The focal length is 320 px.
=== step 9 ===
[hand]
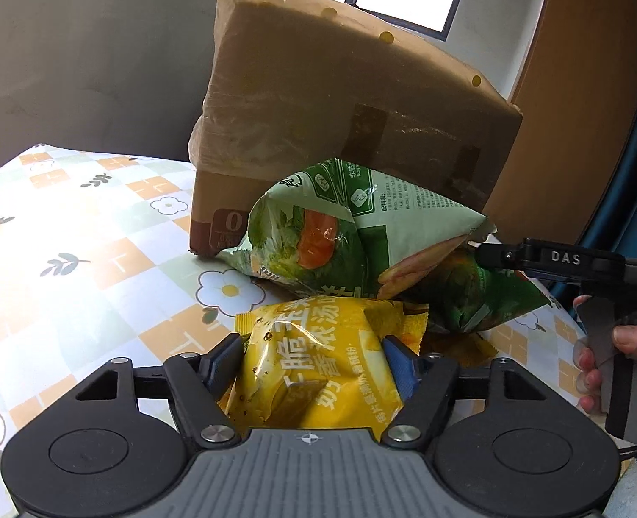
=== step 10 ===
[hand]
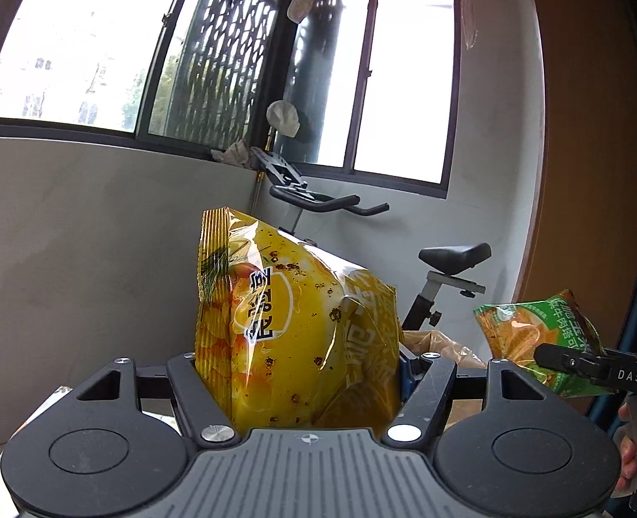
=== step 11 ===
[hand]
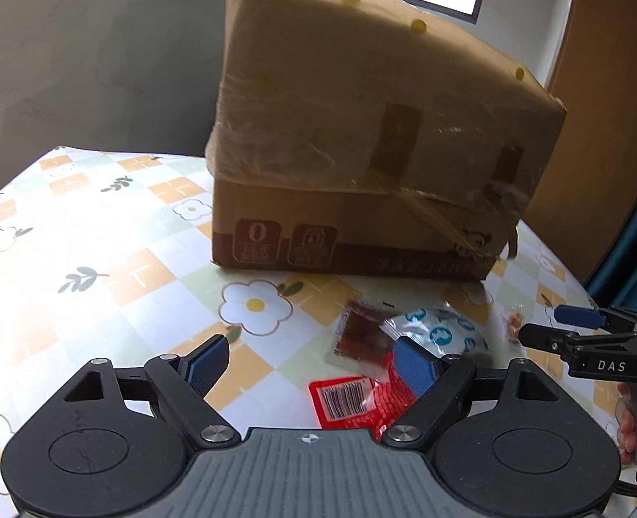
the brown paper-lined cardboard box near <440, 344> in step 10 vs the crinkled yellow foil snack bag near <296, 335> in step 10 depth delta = 319mm
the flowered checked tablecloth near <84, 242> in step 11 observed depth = 238mm
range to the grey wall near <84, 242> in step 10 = 832mm
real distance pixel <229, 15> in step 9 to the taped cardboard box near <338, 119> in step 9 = 110mm
